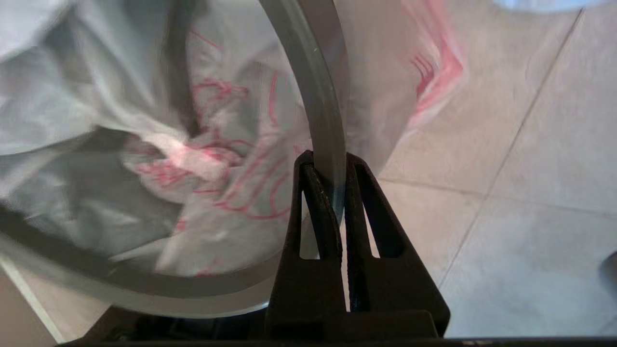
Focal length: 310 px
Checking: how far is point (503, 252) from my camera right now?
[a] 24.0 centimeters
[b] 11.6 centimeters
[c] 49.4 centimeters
[c] 49.4 centimeters
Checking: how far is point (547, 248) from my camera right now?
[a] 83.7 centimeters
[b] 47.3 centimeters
[b] 47.3 centimeters
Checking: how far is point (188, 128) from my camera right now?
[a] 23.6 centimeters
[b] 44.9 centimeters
[a] 23.6 centimeters
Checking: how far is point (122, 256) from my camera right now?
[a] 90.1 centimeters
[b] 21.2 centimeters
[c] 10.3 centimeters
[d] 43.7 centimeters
[b] 21.2 centimeters
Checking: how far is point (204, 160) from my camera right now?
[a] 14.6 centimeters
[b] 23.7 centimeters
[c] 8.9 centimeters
[b] 23.7 centimeters
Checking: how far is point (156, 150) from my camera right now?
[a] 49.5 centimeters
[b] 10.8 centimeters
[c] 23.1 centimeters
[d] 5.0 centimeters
[c] 23.1 centimeters
